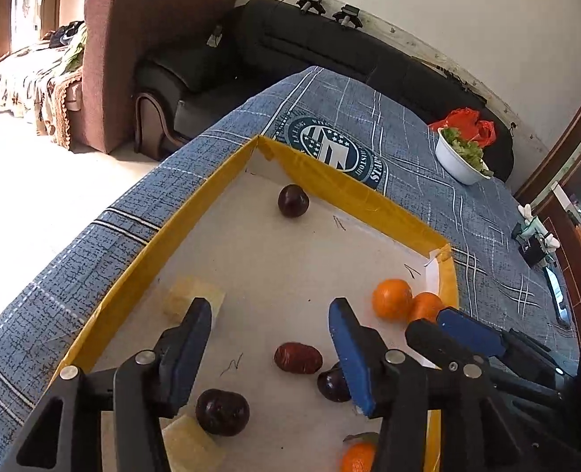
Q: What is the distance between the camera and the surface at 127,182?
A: 1.111 meters
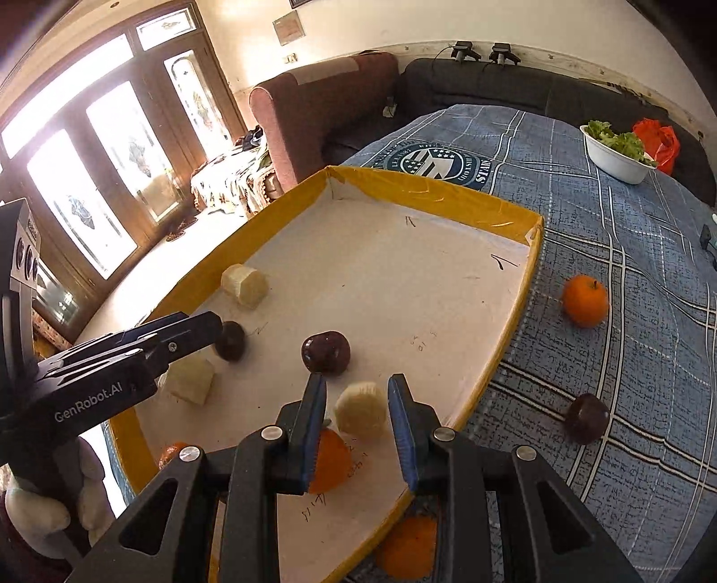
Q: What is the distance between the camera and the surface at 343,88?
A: 1.069 meters
